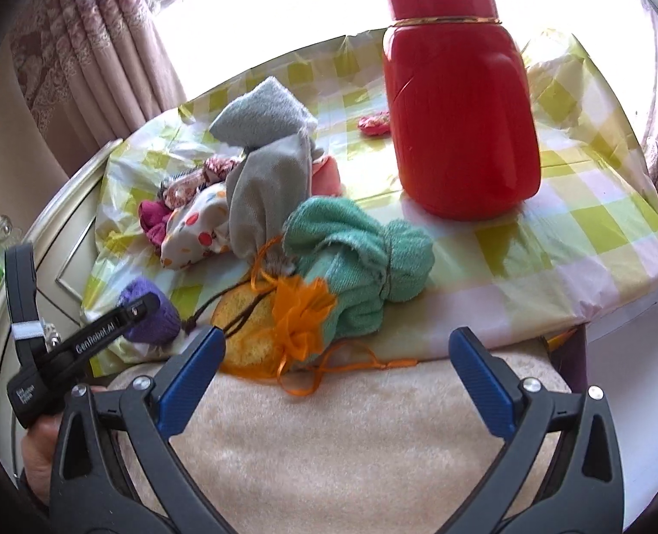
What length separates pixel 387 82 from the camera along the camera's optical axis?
16.7cm

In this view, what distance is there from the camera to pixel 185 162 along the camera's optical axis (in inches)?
18.93

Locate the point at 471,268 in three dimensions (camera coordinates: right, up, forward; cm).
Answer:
(10.9, -0.2, 18.3)

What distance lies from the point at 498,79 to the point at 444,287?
0.487 feet

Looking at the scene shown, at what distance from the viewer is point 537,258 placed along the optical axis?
16.3 centimetres

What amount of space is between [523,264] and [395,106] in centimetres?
15.9

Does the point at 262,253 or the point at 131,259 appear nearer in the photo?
the point at 262,253

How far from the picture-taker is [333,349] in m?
0.181

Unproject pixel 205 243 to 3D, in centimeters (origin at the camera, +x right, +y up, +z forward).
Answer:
(-13.2, 2.3, 26.2)

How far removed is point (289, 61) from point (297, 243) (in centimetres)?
54.7

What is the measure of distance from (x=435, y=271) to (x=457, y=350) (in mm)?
104

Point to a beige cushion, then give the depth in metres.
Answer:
(333,435), 0.124 metres

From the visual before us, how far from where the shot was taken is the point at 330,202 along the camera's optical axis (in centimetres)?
16.8

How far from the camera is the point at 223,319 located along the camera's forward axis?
0.676 ft

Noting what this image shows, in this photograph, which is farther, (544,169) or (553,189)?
(544,169)

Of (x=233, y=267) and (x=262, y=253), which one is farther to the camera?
(x=233, y=267)

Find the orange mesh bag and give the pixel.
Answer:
(298, 319)

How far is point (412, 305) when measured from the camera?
0.182m

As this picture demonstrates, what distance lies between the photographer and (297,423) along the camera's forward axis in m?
0.135
